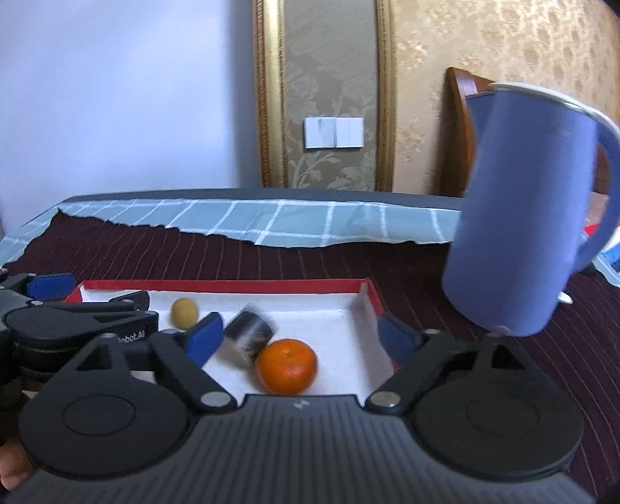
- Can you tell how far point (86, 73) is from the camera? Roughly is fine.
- 64 cm
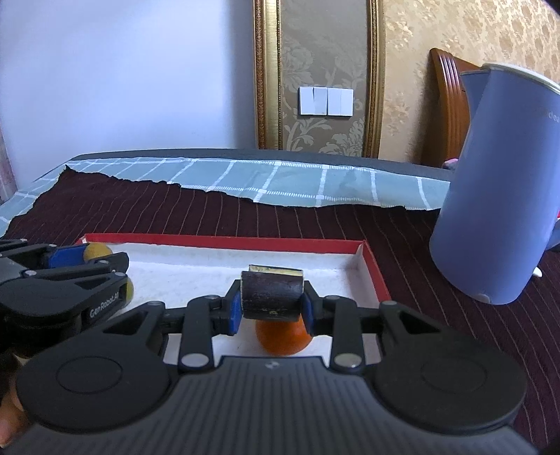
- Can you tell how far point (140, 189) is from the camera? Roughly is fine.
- 42 cm
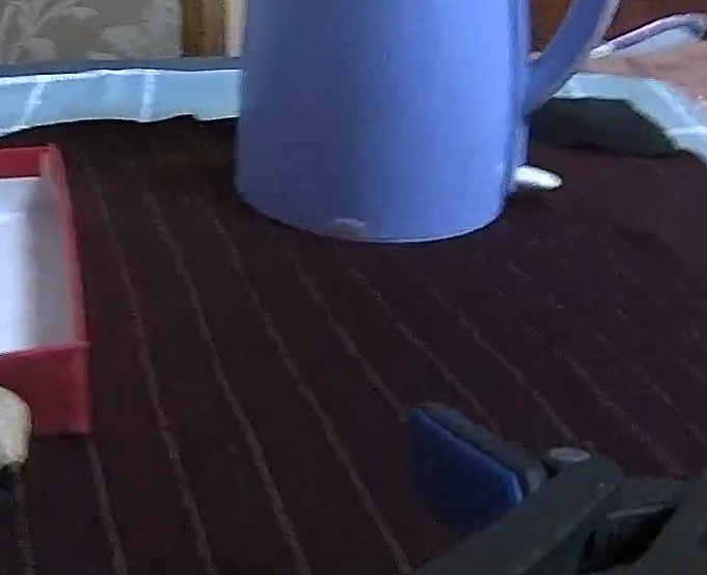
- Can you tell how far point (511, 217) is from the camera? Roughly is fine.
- 40 cm
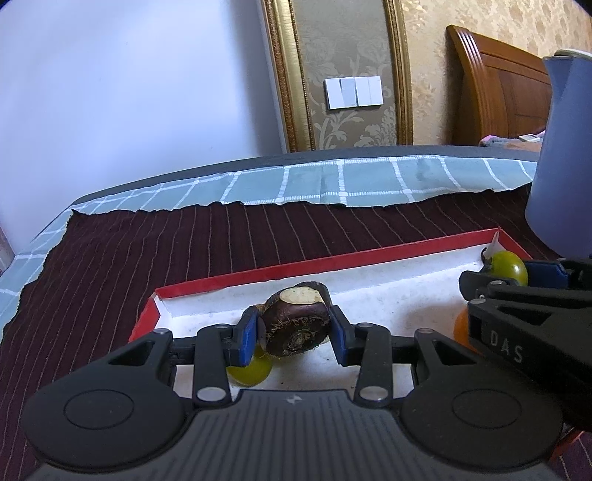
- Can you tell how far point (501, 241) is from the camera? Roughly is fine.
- 20 cm
